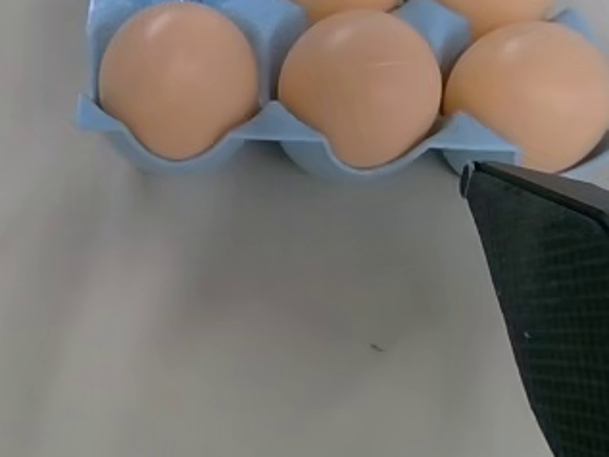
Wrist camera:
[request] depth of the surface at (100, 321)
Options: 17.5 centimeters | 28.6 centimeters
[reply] 17.5 centimeters
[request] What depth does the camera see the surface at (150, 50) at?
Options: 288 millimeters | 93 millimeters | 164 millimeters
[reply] 164 millimeters
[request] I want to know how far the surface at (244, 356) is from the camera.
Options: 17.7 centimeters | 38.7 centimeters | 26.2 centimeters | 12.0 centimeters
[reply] 17.7 centimeters
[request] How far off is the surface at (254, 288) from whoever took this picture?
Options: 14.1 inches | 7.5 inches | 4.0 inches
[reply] 7.5 inches
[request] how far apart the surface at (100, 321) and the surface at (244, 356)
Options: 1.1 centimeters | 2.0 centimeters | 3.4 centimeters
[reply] 3.4 centimeters
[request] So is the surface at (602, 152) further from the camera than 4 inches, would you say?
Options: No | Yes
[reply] Yes
